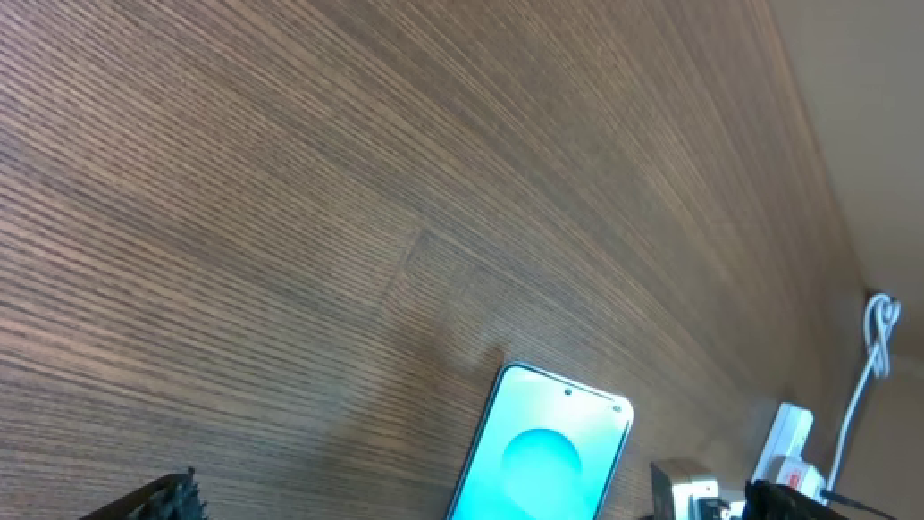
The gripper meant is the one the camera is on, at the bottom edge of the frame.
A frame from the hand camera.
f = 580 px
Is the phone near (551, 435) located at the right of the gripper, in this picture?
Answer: Yes
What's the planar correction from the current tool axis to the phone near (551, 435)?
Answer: Right 3.5 cm, down 11.9 cm
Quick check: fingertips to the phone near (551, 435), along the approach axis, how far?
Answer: About 16.8 cm
